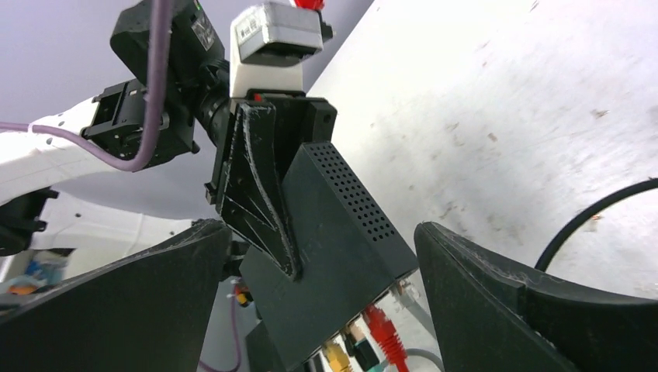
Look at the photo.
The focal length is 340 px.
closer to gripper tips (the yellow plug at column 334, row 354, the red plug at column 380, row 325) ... The red plug.
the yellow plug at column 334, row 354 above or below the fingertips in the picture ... Below.
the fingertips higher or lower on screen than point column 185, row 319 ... Higher.
